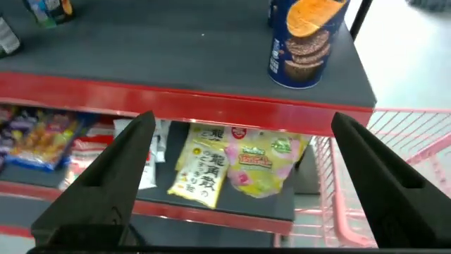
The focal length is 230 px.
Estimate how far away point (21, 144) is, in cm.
69.8
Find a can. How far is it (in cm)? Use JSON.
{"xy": [307, 18], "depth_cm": 20.9}
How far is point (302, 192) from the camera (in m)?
1.153
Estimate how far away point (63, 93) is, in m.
0.296
